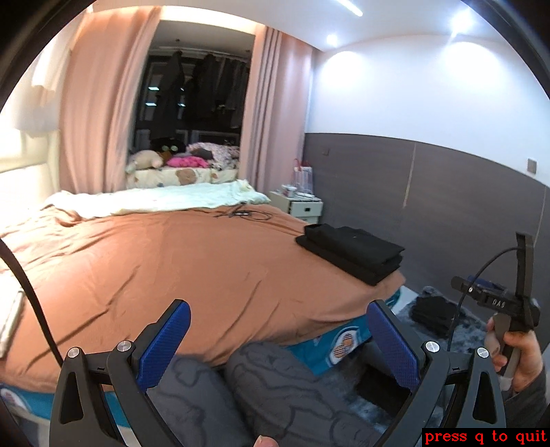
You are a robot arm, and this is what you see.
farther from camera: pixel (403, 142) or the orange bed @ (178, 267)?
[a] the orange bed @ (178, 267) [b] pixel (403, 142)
b
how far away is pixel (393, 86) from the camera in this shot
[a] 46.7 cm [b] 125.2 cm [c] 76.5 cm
b
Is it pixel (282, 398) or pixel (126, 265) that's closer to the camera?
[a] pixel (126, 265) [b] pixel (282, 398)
b
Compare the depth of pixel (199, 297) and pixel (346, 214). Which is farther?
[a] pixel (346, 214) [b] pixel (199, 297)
a
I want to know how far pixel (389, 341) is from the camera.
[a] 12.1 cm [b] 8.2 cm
b
